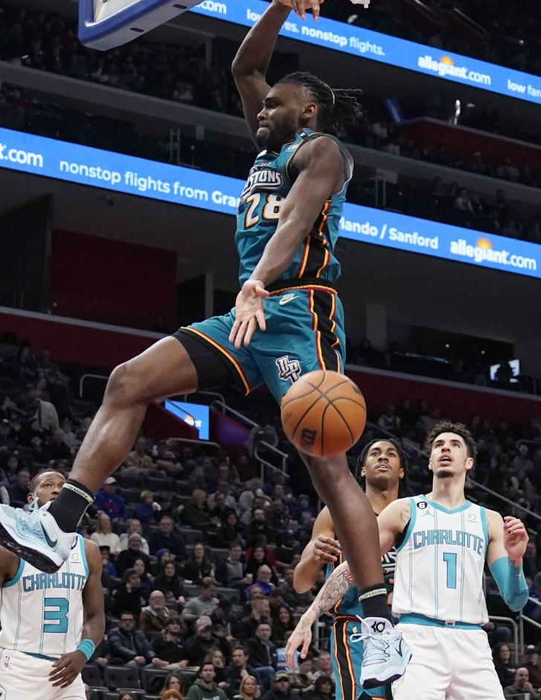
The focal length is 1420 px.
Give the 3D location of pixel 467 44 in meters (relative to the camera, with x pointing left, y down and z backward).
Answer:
(-4.51, -7.01, -32.37)

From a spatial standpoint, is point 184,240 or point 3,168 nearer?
point 3,168

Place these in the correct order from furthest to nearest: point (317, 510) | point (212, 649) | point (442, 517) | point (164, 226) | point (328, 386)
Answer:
point (164, 226), point (317, 510), point (212, 649), point (442, 517), point (328, 386)

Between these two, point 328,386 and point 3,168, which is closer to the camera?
point 328,386

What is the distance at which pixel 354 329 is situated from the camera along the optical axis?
3288cm

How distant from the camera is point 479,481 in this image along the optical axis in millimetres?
24849

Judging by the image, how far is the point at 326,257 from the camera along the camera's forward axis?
572 cm

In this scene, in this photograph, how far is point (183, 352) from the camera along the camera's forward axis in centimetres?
536

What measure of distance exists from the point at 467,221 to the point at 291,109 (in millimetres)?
22499

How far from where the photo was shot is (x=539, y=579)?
68.5ft

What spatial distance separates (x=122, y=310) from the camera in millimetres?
28149

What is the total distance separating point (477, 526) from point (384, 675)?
71.4 inches

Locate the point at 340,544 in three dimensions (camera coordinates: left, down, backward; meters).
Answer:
(-0.30, 0.84, -6.12)

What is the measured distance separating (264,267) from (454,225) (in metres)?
22.9

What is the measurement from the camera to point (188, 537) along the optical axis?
18839mm

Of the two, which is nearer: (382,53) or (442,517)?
(442,517)

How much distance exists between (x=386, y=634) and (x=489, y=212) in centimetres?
2423

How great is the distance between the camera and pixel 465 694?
6.54 m

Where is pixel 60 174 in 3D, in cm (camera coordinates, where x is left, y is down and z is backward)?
(349, -292, -2357)

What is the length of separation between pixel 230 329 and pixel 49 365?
688 inches

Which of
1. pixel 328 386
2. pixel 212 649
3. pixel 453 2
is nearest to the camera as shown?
pixel 328 386

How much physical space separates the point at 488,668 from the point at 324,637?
1071 cm

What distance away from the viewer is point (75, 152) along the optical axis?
23.8m
